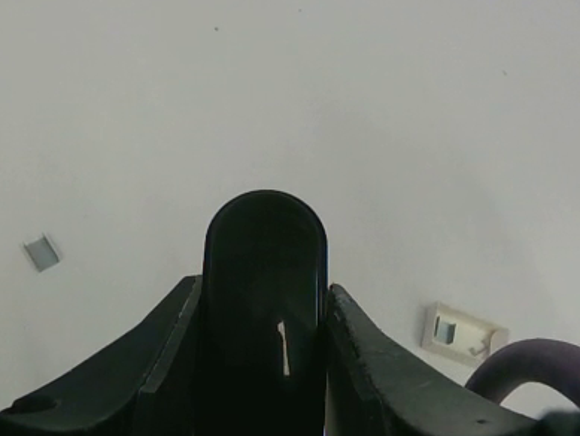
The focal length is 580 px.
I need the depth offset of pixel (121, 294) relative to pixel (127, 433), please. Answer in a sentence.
Seen from the camera, pixel (121, 294) lies further off than pixel (127, 433) by about 27.2 centimeters.
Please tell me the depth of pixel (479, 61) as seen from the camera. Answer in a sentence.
Along the camera's viewing axis, pixel (479, 61) is 52.1 centimeters out.
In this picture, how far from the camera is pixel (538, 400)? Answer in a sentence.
The range from the camera to pixel (538, 400) is 39.4 centimeters.
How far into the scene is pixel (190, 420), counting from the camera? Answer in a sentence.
Pixel (190, 420) has a depth from the camera of 11.8 centimeters.
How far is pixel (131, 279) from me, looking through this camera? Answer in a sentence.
From the viewpoint of this photo, pixel (131, 279) is 34.6 centimeters away.
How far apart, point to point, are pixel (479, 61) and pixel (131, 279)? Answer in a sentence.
As the crow flies, pixel (479, 61) to pixel (131, 279) is 36.0 centimeters.
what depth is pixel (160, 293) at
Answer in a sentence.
From the look of it, pixel (160, 293) is 34.8 centimeters from the camera.
